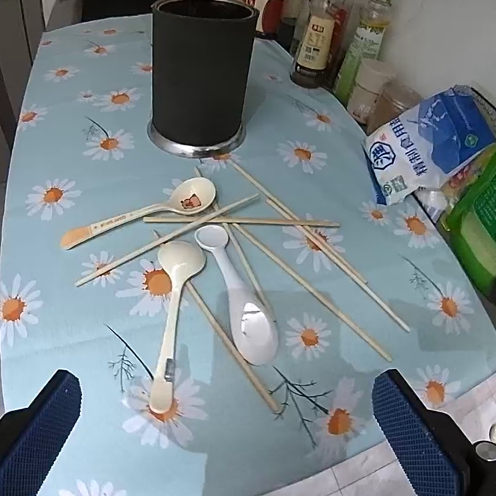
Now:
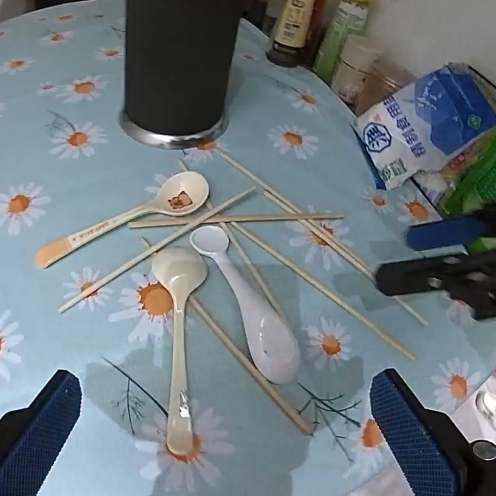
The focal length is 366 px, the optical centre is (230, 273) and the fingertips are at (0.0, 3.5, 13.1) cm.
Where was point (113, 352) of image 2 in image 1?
[116, 321]
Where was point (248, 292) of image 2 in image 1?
[238, 283]
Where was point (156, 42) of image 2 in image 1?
[177, 64]
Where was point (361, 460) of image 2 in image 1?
[324, 445]
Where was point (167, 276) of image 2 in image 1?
[170, 264]
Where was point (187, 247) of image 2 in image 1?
[191, 242]
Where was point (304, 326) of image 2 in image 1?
[287, 318]
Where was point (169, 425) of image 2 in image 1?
[153, 387]
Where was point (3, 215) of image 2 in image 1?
[38, 204]
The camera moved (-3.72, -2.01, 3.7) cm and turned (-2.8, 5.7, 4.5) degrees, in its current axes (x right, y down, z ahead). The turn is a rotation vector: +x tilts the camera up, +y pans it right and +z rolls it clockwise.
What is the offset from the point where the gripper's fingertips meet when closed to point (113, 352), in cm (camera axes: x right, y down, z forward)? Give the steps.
Match in image 1: (116, 321)
Lens distortion: small
Without the rotation = (116, 321) rotated by (2.8, -5.7, -4.5) degrees = (79, 315)
Parallax in y = 315 − 352 = -37 px
Pixels from centre = 315 − 273 = 42 px
Depth = (focal length × move down − pixels from centre × move ahead) ÷ parallax = (366 × (-2.01) − 42 × 3.7) ÷ (-37) = (-735.66 − 155.4) ÷ (-37) = -891.06 ÷ (-37) = 24.1 cm
Right of the camera ≈ -8.1 cm
Down from the camera ≈ 5.5 cm
From the fingertips = (right, down, depth) − fingertips = (-8.1, 5.5, 24.1) − (0.0, 3.5, 13.1) = (-8.1, 2.0, 11.0) cm
Between the fingers? no
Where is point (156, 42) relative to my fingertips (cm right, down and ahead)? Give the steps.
Match in image 1: (177, 64)
Lens distortion: noticeable, but triangulation still works here
Without the rotation = (177, 64) rotated by (2.8, -5.7, -4.5) degrees = (119, 41)
Parallax in x = 119 − 156 = -37 px
Pixels from centre = 119 − 230 = -111 px
Depth = (focal length × move right − pixels from centre × move ahead) ÷ parallax = (366 × (-3.72) − (-111) × 3.7) ÷ (-37) = (-1361.52 − (-410.7)) ÷ (-37) = -950.82 ÷ (-37) = 25.7 cm
Right of the camera ≈ -6.1 cm
Down from the camera ≈ -19.3 cm
From the fingertips = (right, down, depth) − fingertips = (-6.1, -19.3, 25.7) − (0.0, 3.5, 13.1) = (-6.1, -22.8, 12.6) cm
Between the fingers? no
